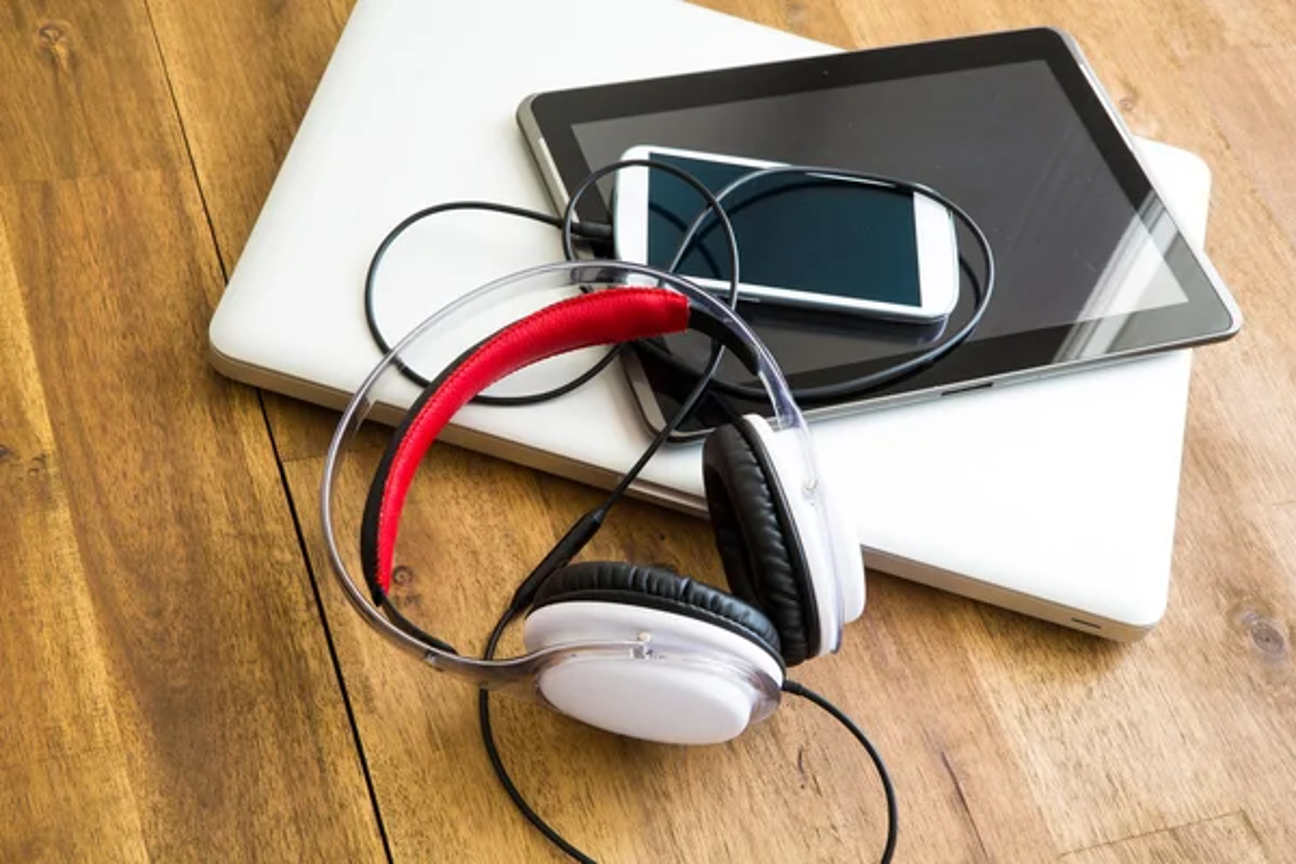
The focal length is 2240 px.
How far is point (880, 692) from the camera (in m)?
0.79
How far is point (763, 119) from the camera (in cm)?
87.9
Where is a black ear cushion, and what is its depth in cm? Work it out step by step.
Position in the image: (759, 538)
Edges: (720, 426), (804, 659)
Size in the image = sqrt((804 - 720)^2 + (659 - 426)^2) = 248 px
Physical size: about 8.0 cm
Depth = focal length * physical size / size in the image = 2240 * 8.0 / 248 = 72.3 cm
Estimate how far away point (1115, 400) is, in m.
0.83
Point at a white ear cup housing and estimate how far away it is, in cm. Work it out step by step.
Position in the image: (655, 677)
Edges: (525, 644), (776, 700)
Size in the image = sqrt((776 - 525)^2 + (700 - 644)^2) = 257 px
Physical size: about 8.0 cm
Depth = focal length * physical size / size in the image = 2240 * 8.0 / 257 = 69.7 cm
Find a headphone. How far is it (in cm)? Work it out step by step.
Position in the image: (638, 608)
Edges: (383, 366), (819, 655)
Size in the image = sqrt((819 - 383)^2 + (655 - 366)^2) = 523 px
Physical size: about 16.8 cm
Depth = focal length * physical size / size in the image = 2240 * 16.8 / 523 = 72.0 cm
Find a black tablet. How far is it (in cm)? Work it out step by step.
Position in the image: (953, 145)
Edges: (519, 119), (1206, 262)
Size in the image = sqrt((1206 - 519)^2 + (262 - 119)^2) = 702 px
Physical size: about 27.3 cm
Depth = focal length * physical size / size in the image = 2240 * 27.3 / 702 = 87.1 cm
